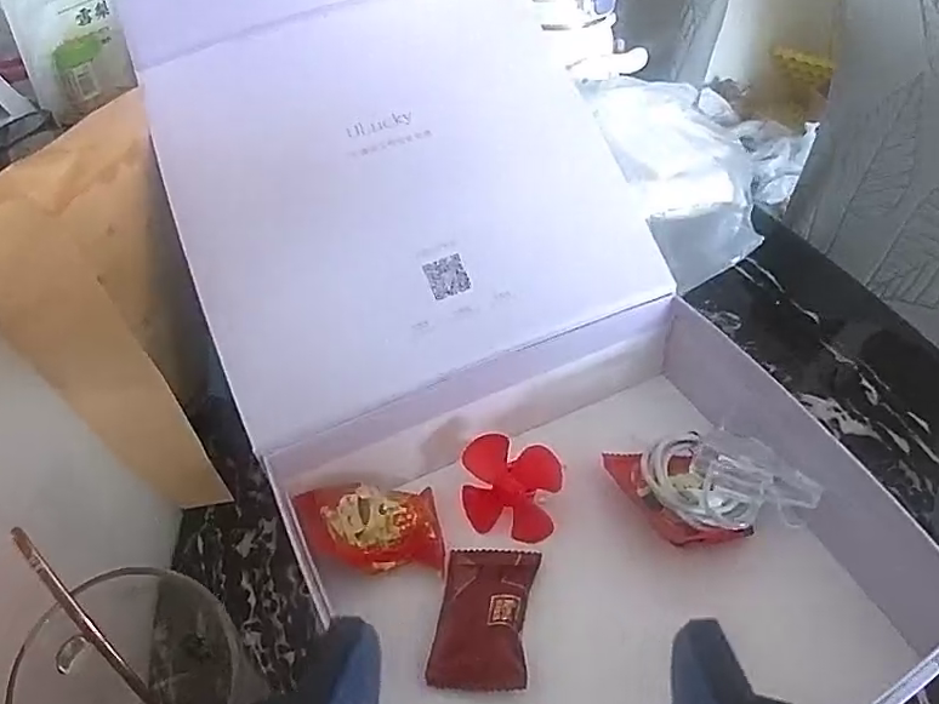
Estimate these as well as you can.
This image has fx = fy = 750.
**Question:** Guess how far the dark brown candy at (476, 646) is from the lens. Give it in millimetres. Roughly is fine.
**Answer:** 296

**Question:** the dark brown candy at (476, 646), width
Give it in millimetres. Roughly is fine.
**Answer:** 35

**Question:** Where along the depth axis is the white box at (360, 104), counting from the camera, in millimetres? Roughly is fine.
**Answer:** 349

